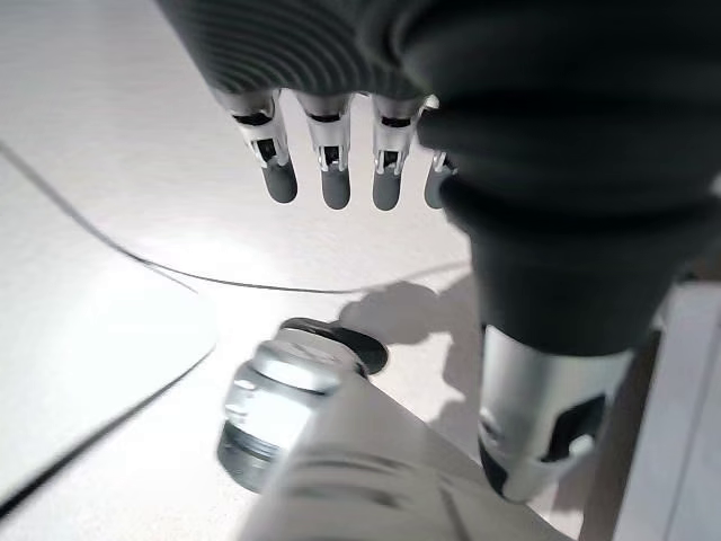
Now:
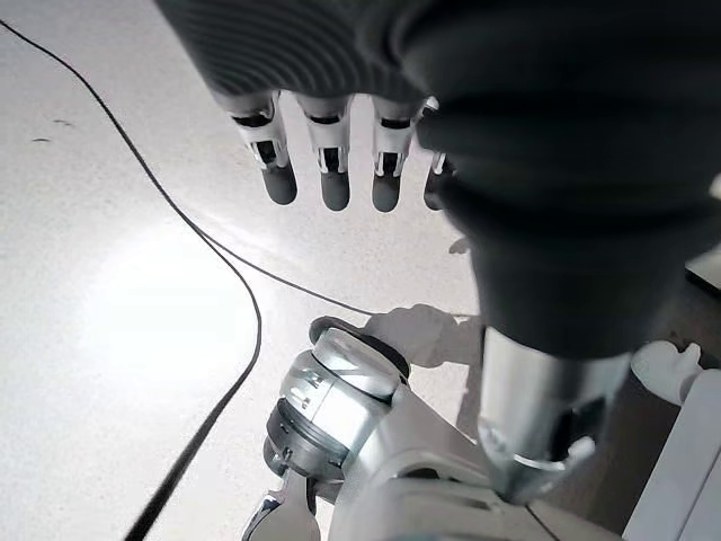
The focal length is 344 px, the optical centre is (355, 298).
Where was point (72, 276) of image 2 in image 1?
[20, 337]
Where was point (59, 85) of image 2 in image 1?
out of view
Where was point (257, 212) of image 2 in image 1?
[194, 227]
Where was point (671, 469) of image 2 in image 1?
[661, 389]
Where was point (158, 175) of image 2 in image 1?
[83, 211]
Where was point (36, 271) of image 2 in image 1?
out of view
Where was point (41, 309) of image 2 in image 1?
out of view
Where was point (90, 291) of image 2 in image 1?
[42, 347]
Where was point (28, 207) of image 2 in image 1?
out of view
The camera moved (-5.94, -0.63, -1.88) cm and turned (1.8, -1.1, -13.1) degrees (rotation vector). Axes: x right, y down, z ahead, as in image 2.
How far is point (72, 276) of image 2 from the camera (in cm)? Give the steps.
In image 1: (20, 337)
Lens distortion: small
Without the rotation = (20, 337) rotated by (-1.8, 1.1, 13.1) degrees = (31, 272)
Shift in x = 31 - 72 = -41 px
Pixels from centre = 31 - 355 = -324 px
Depth = (focal length · move right - pixels from centre · move ahead) / shift = (344 · (-5.94) - (-324) · (-1.88)) / (-41) = (-2043.36 - 609.12) / (-41) = -2652.48 / (-41) = 64.7 cm
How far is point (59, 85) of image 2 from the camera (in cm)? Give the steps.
In image 1: out of view, so can't triangulate
Depth by eye ≈ 66.9 cm
